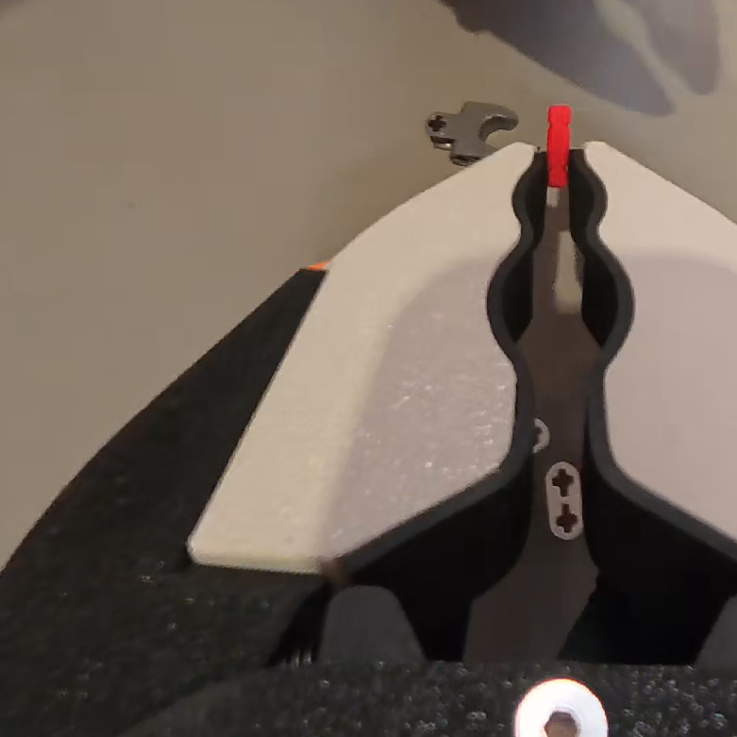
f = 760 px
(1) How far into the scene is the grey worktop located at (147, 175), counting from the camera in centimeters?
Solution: 23.1
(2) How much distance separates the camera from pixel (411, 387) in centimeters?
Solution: 8.3
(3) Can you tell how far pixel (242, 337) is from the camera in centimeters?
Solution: 9.3
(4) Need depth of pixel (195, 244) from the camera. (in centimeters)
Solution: 22.0
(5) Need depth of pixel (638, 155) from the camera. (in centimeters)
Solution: 18.0
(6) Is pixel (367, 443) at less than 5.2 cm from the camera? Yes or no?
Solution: No.
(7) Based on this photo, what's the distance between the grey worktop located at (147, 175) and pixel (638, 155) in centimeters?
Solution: 13.8
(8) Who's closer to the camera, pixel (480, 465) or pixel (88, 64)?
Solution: pixel (480, 465)
